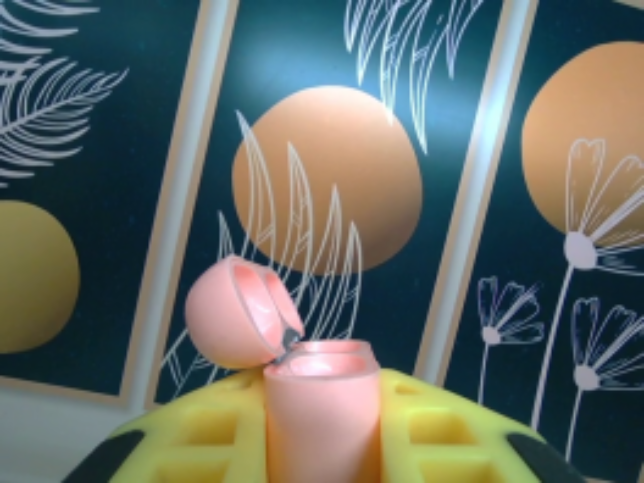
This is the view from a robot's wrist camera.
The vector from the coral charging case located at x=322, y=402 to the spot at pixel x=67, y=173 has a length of 49.8 cm.
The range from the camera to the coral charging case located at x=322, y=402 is 6.3 cm.
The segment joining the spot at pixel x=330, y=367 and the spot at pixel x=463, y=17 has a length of 52.7 cm.
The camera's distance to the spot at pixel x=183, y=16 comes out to 45.1 cm.
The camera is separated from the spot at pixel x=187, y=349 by 47.9 cm.
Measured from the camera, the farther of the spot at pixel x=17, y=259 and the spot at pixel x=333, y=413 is the spot at pixel x=17, y=259.
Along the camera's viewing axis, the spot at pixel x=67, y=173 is 45.3 cm out.
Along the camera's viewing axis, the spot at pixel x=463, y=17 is 47.9 cm out.
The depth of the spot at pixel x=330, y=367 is 8.2 cm.
